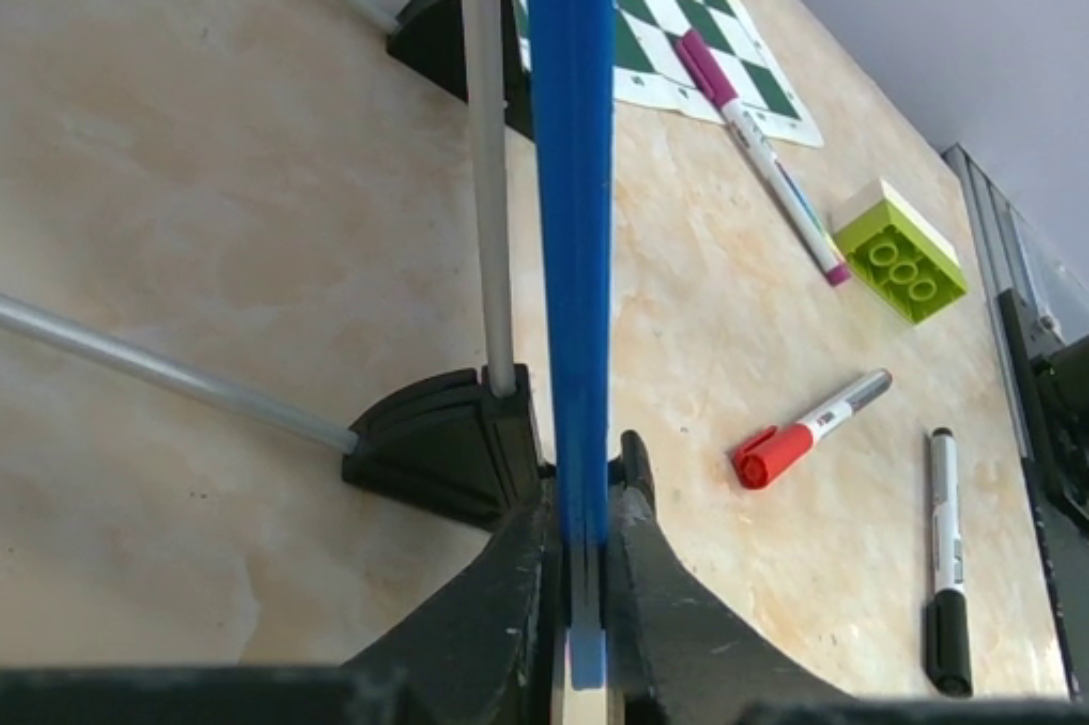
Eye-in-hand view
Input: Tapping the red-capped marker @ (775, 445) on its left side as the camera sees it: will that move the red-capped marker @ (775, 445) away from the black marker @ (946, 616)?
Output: no
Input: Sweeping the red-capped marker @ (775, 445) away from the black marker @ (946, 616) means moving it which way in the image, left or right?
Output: left
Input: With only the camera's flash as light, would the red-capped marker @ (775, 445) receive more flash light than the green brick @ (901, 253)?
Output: yes
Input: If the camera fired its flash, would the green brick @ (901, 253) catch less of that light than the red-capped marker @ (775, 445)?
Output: yes
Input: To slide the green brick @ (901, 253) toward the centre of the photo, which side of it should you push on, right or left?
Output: right
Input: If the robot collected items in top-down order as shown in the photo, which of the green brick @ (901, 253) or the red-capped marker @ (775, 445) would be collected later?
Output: the red-capped marker
